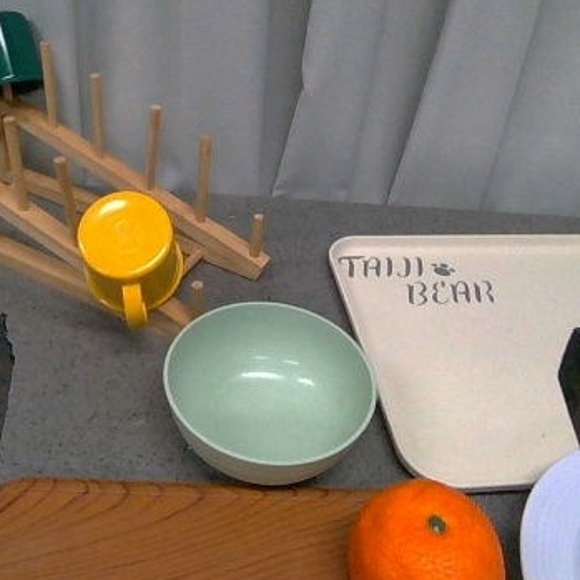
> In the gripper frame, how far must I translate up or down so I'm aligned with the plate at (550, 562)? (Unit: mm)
down: 272 millimeters
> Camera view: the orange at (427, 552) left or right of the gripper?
right
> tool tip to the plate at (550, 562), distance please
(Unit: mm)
about 350 millimeters
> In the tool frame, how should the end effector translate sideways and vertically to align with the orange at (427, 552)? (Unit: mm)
right: 87 millimeters and down: 218 millimeters
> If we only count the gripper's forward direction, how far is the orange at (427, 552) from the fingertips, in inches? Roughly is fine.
about 4 inches
